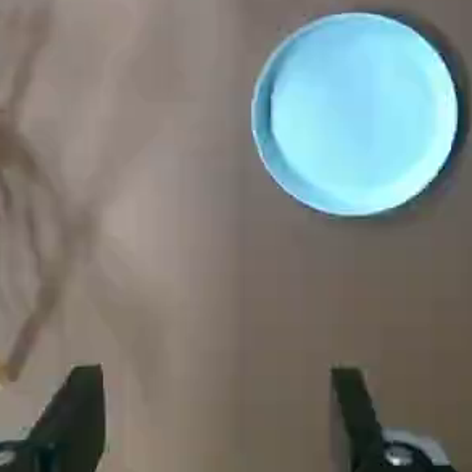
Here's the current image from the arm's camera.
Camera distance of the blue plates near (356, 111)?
Roughly 58.7 cm from the viewpoint.
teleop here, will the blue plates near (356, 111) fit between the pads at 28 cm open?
Yes.
